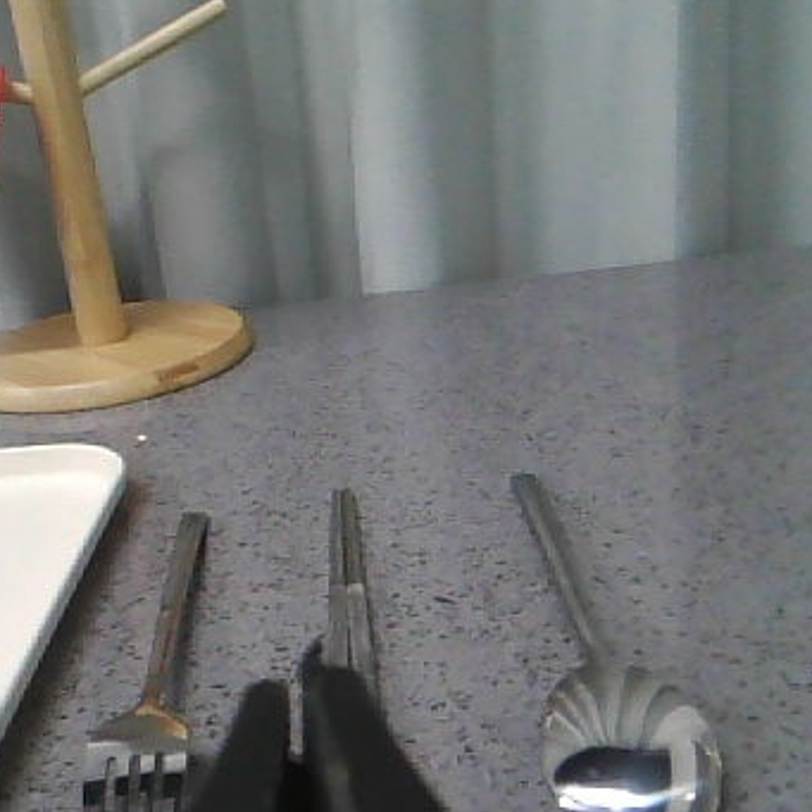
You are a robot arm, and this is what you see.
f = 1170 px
Input: After mirroring the image left-to-right, is the fork at x=153, y=710 on the right or left side?
Output: Right.
Input: Which half of the photo could you skip when looking for the fork at x=153, y=710, left or right?
Output: Right.
